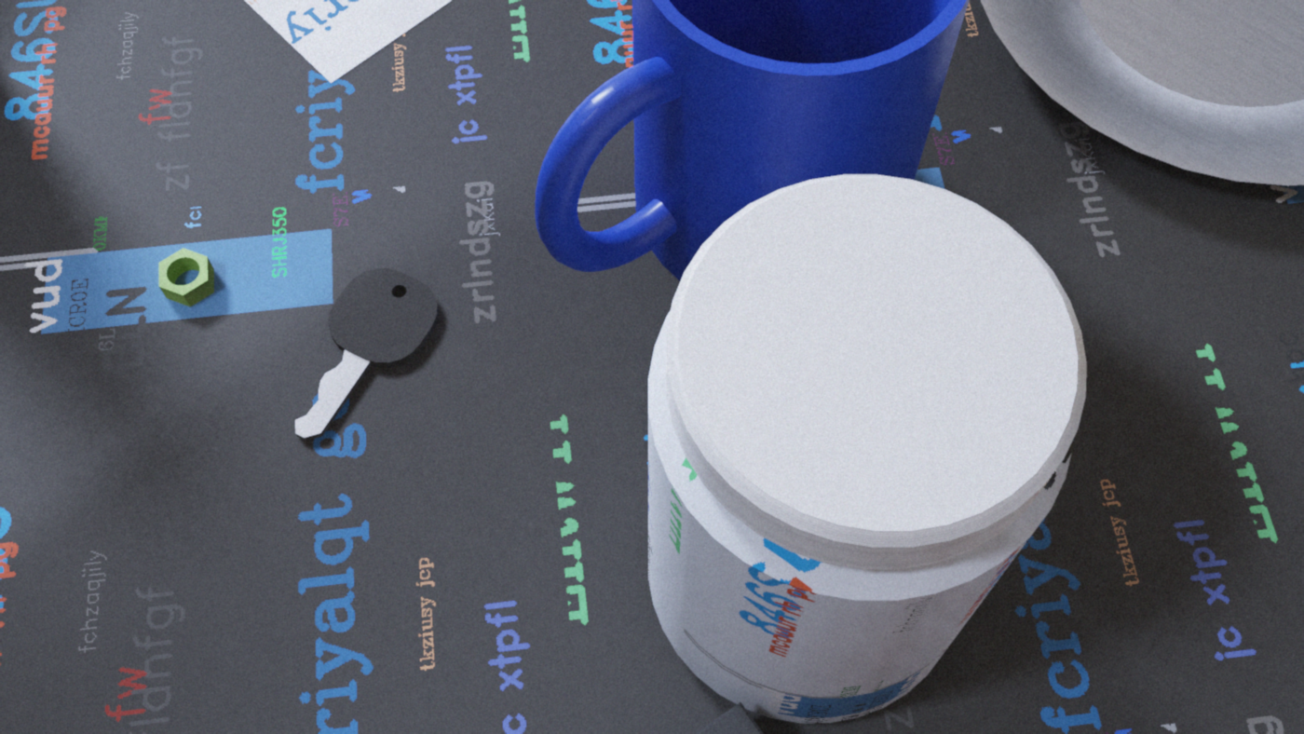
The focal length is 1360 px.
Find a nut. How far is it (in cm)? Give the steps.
Location: (181, 266)
Edge pixels: (162, 292), (211, 263)
Span in pixels = sqrt((211 - 162)^2 + (292 - 263)^2) = 57 px
Actual span: about 1.5 cm
Distance from the camera = focal length * actual span / span in pixels = 1360 * 1.5 / 57 = 35.8 cm
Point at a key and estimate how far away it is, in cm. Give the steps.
Location: (371, 337)
Edge pixels: (301, 437), (411, 277)
Span in pixels = sqrt((411 - 301)^2 + (437 - 277)^2) = 194 px
Actual span: about 5.2 cm
Distance from the camera = focal length * actual span / span in pixels = 1360 * 5.2 / 194 = 36.5 cm
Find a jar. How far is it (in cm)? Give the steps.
Location: (850, 439)
Edge pixels: (649, 371), (1037, 525)
Span in pixels = sqrt((1037 - 649)^2 + (525 - 371)^2) = 417 px
Actual span: about 7.2 cm
Distance from the camera = focal length * actual span / span in pixels = 1360 * 7.2 / 417 = 23.5 cm
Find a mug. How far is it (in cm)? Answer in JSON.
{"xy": [746, 115], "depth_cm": 29.3}
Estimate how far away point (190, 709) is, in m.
0.318
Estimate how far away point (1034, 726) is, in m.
0.317
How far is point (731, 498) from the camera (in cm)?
22.0
